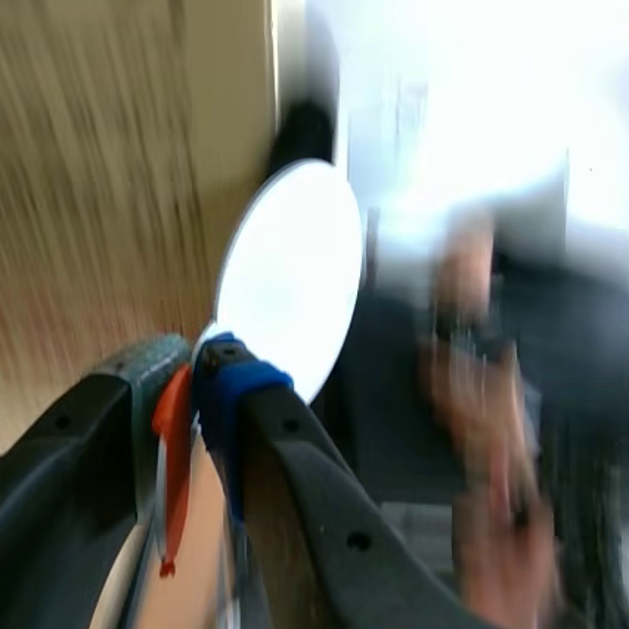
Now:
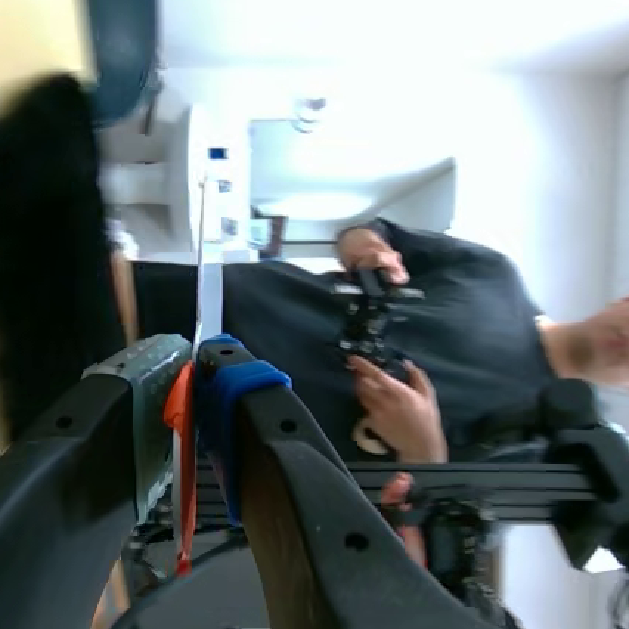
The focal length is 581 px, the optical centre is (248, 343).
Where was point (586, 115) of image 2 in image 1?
out of view
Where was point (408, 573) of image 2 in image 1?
on the gripper
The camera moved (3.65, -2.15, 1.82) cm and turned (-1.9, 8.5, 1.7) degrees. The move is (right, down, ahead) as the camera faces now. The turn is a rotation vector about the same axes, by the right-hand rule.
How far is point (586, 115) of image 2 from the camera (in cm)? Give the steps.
Match in image 1: out of view, so can't triangulate
Depth ≈ 250.6 cm
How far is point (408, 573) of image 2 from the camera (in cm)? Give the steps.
Match in image 1: it moves with the camera, so can't triangulate
Depth ≈ 6.1 cm
